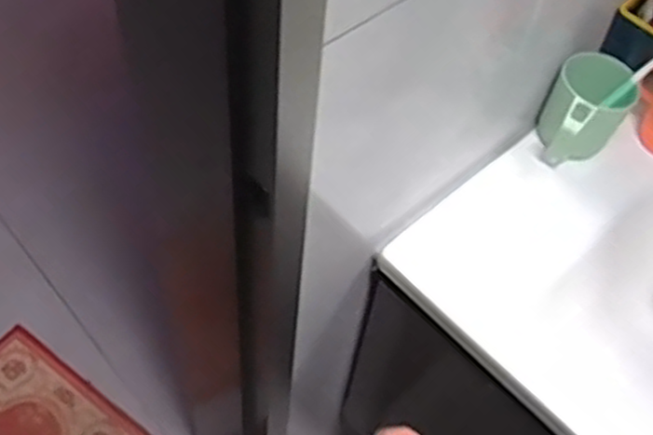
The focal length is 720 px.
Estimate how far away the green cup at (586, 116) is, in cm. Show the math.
Edge pixels: (616, 59), (548, 165)
True size ≈ 15.0 cm
Size in pixels = √((616 - 548)² + (165 - 59)²) = 126 px
Depth = focal length · true size / size in pixels = 720 · 15.0 / 126 = 85.7 cm
